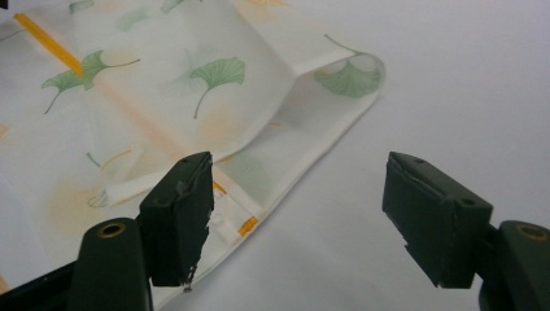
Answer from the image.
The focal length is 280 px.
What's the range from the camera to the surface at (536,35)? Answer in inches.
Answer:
9.9
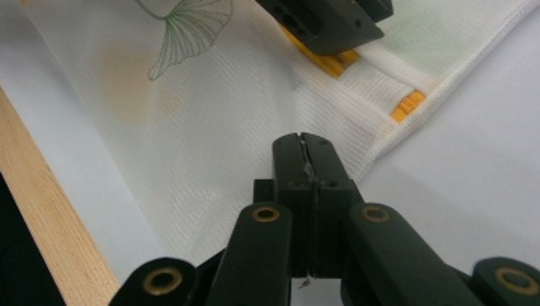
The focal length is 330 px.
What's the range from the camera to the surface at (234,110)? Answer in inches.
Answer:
5.0
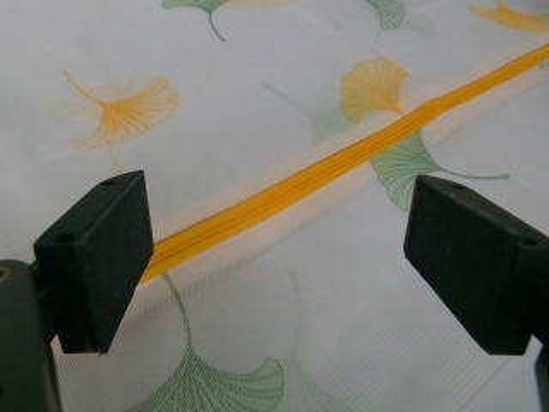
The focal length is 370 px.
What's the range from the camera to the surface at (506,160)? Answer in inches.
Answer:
7.3
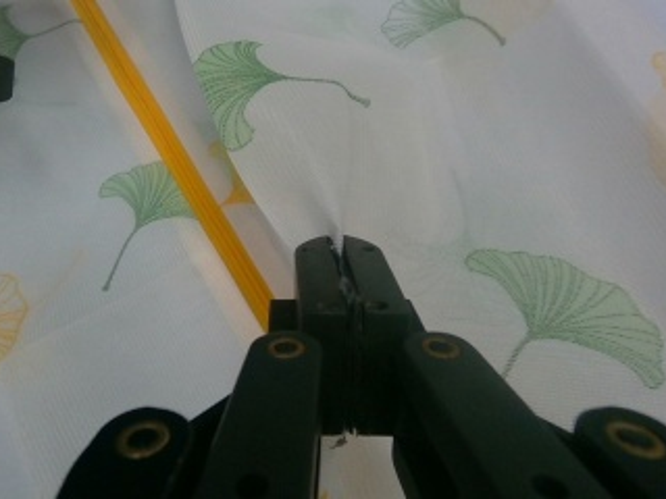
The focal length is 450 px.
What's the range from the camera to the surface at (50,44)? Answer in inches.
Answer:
8.8
